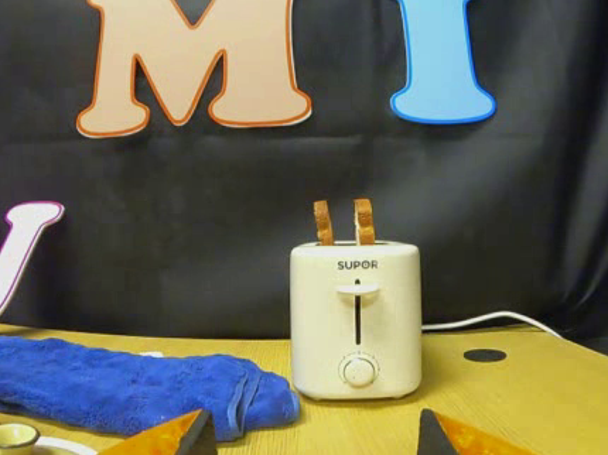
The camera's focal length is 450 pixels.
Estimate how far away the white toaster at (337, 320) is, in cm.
43.3
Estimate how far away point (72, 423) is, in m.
0.31
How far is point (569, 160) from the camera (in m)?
0.65
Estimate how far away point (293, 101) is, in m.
0.66
